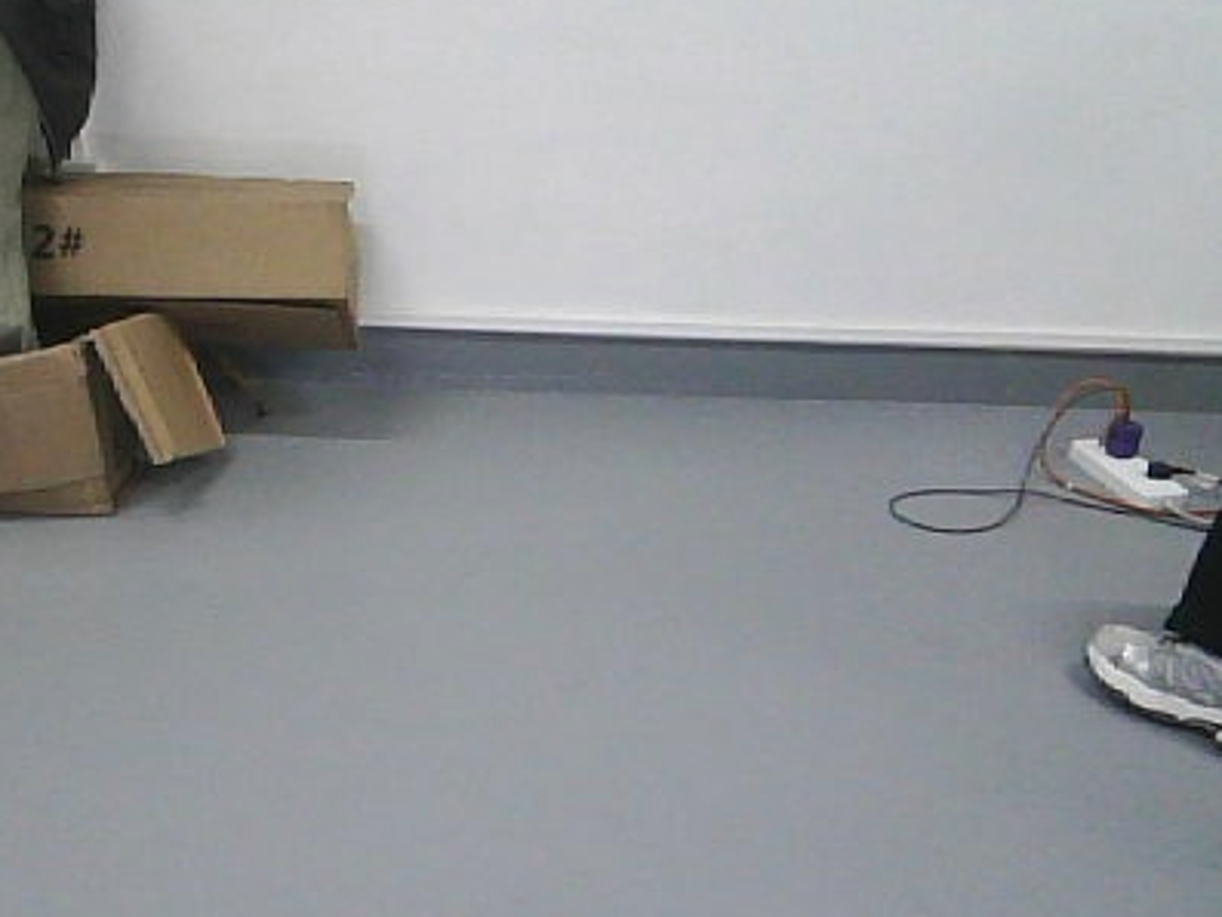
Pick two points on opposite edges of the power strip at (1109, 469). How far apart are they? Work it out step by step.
Physical size ~ 18.8 cm
Endpoints: (1069, 454), (1183, 499)
Size in pixels = sqrt((1183 - 1069)**2 + (499 - 454)**2) = 123 px
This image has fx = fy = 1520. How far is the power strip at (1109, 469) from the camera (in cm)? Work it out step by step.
Distance from the camera = focal length * physical size / size in pixels = 1520 * 18.8 / 123 = 232.3 cm
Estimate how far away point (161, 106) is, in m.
2.508
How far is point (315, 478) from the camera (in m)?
2.408
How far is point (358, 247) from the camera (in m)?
2.626
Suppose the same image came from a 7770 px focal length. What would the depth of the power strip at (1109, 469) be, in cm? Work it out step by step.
Distance from the camera = focal length * physical size / size in pixels = 7770 * 18.8 / 123 = 1187.6 cm
